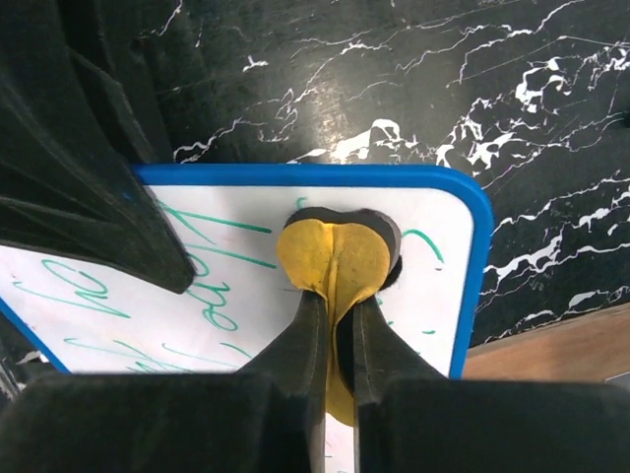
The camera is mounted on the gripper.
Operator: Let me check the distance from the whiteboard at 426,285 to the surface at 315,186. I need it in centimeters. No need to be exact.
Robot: Roughly 5 centimeters.
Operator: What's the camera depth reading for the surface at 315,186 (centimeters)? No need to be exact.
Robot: Somewhere near 13 centimeters.
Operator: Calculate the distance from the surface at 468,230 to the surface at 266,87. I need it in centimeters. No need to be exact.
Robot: Estimated: 20 centimeters.
